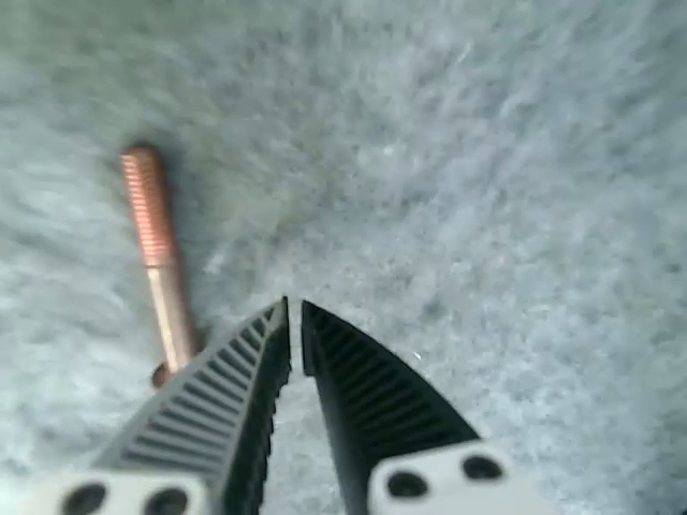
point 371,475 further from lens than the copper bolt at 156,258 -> no
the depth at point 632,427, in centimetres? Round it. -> 17 cm
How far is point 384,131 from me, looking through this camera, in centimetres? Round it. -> 12 cm
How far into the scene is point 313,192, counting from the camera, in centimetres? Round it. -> 13 cm
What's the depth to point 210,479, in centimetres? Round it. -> 8 cm
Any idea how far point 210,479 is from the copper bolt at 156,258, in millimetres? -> 70 mm
